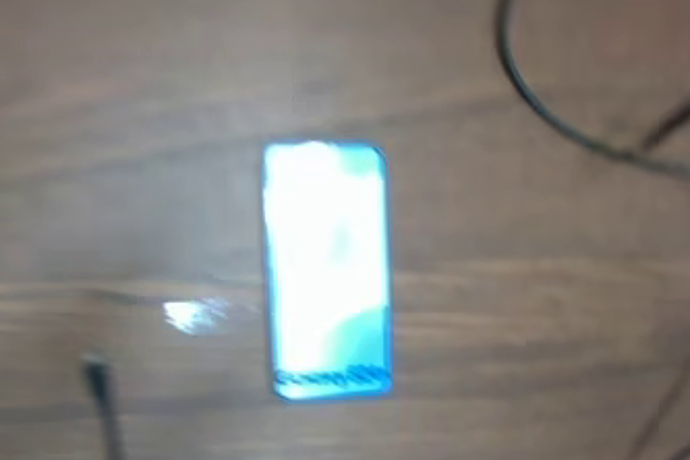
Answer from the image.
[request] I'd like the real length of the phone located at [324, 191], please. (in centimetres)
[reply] About 16.1 centimetres, I think.
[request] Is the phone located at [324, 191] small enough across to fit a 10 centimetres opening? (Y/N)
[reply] Y.
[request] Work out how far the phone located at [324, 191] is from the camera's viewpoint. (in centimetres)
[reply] Somewhere near 42.0 centimetres.
